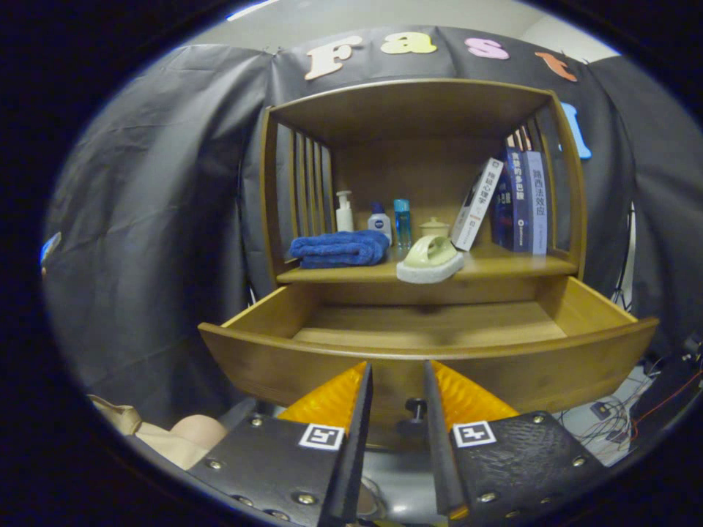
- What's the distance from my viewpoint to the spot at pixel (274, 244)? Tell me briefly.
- 428 millimetres or so.
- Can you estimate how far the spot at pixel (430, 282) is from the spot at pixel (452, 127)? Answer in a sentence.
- That's roughly 505 millimetres.
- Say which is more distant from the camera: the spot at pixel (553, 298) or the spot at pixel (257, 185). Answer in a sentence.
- The more distant is the spot at pixel (257, 185).
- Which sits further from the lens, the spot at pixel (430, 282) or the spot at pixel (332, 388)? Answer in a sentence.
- The farther one is the spot at pixel (430, 282).
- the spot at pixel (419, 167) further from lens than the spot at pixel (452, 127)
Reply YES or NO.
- YES
